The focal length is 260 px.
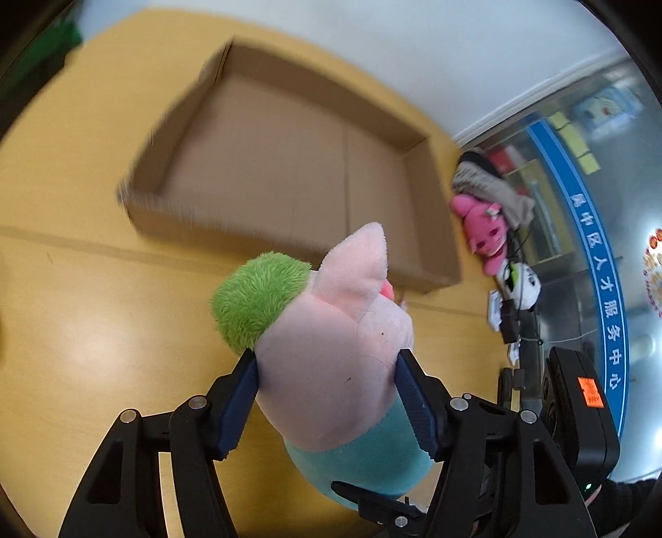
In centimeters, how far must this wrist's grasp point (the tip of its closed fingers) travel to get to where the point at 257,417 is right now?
14.1

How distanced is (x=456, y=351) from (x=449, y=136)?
84.9 cm

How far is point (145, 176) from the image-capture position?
16.7 cm

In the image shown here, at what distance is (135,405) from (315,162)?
0.35 m

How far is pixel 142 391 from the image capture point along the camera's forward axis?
0.515 ft

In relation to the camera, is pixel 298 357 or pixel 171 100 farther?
pixel 171 100

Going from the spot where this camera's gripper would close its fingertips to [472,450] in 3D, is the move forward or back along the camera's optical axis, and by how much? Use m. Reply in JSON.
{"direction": "back", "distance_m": 0.078}

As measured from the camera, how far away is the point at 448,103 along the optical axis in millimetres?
672

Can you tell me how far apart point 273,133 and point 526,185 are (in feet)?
3.05

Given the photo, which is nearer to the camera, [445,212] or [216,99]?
[216,99]

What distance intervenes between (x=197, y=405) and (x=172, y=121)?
0.832ft

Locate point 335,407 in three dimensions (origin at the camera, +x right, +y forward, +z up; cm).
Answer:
(0.3, 11.5, -6.1)

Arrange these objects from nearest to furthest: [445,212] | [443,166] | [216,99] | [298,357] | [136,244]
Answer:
[298,357] → [136,244] → [216,99] → [445,212] → [443,166]

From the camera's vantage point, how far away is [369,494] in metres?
0.11

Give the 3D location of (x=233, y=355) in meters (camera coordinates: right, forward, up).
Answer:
(-0.086, 0.216, -0.065)

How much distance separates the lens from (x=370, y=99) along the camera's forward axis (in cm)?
33.4

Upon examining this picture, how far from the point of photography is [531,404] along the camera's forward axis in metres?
0.60

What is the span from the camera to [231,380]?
92mm

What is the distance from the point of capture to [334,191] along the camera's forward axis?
32.8cm

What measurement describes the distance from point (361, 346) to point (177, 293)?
17.2 cm

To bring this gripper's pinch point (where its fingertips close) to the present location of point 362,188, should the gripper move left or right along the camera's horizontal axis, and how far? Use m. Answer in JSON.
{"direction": "right", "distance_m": 0.052}

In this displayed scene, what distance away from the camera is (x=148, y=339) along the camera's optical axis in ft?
0.57

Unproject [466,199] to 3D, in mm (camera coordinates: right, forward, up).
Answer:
(350, 555, 214)

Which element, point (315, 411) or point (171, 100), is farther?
point (171, 100)

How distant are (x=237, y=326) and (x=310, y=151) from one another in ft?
0.94

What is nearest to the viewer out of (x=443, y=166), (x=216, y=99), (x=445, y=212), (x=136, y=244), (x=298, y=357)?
(x=298, y=357)

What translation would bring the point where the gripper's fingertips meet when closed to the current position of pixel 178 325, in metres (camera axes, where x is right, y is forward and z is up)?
(-0.130, 0.061, -0.001)
